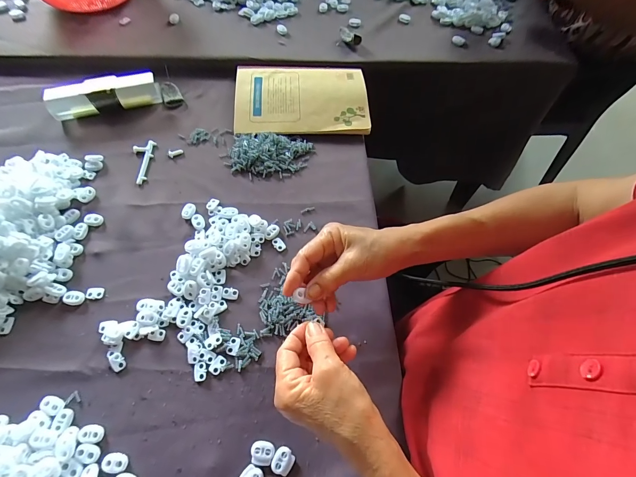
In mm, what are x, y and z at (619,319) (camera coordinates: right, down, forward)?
(184, 50, 191)

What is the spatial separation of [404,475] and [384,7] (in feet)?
2.530

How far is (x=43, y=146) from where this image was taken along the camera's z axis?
1.518ft

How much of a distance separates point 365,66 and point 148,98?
0.363m

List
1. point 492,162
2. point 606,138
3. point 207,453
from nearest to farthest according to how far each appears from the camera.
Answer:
1. point 207,453
2. point 492,162
3. point 606,138

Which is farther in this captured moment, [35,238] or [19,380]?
[35,238]

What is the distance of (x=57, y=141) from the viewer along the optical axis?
467mm

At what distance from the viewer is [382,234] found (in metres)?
0.306

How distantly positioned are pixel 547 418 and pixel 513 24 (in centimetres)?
71.5

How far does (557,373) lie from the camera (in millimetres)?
207

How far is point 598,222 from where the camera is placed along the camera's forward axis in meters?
0.248

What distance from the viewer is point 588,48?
2.278 feet

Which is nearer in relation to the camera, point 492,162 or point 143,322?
point 143,322

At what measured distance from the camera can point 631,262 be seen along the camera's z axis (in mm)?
198

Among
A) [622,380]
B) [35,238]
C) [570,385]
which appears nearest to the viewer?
[622,380]

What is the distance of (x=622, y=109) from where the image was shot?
149.2 cm

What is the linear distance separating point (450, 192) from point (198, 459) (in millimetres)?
959

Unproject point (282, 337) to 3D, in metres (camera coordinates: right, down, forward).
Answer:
(-0.040, 0.111, 0.349)

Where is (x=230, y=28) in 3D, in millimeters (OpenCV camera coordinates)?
(-162, -388, 576)

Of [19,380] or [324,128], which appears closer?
[19,380]

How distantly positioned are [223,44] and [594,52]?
81.2cm

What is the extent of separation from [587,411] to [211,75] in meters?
0.621

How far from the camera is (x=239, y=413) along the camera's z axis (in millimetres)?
316
